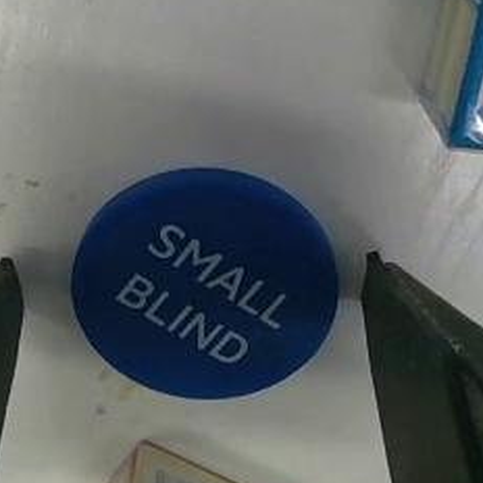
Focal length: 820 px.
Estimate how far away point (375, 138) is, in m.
0.138
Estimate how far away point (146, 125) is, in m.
0.138
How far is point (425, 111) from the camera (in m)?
0.134
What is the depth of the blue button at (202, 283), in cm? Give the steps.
Actual size ≈ 4.8 cm
Edges: (73, 283), (336, 283)
Size in pixels = 336 − 73 = 263 px
Depth = focal length × actual size ÷ size in pixels = 820 × 4.8 ÷ 263 = 15.0 cm
